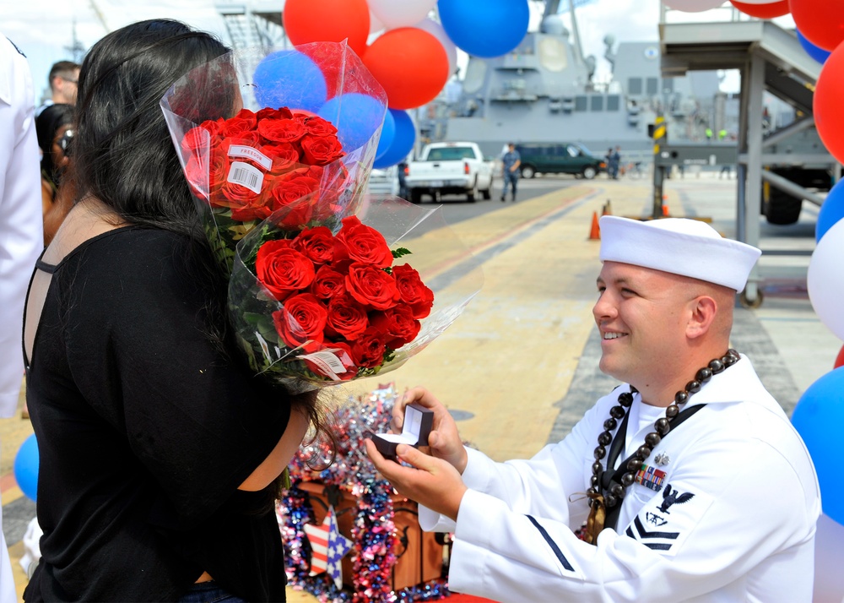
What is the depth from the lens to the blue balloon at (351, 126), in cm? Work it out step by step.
Edge pixels: (338, 139), (385, 105)
True size across the view ~ 13.1 cm
Apparent size = sqrt((385 - 338)**2 + (139 - 105)**2) = 58 px
Focal length ~ 840 px
Distance = focal length * true size / apparent size = 840 * 13.1 / 58 = 189.7 cm
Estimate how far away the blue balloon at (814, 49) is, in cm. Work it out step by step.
Edge pixels: (795, 31), (829, 55)
True size across the view ~ 26.2 cm
Apparent size = sqrt((829 - 795)**2 + (55 - 31)**2) = 42 px
Distance = focal length * true size / apparent size = 840 * 26.2 / 42 = 524.0 cm
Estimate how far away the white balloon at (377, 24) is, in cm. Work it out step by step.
Edge pixels: (371, 9), (370, 34)
True size across the view ~ 15.6 cm
Apparent size = sqrt((371 - 370)**2 + (34 - 9)**2) = 25 px
Distance = focal length * true size / apparent size = 840 * 15.6 / 25 = 524.2 cm
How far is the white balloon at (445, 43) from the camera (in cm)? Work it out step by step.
Edge pixels: (421, 21), (456, 71)
True size across the view ~ 40.1 cm
Apparent size = sqrt((456 - 421)**2 + (71 - 21)**2) = 61 px
Distance = focal length * true size / apparent size = 840 * 40.1 / 61 = 552.2 cm
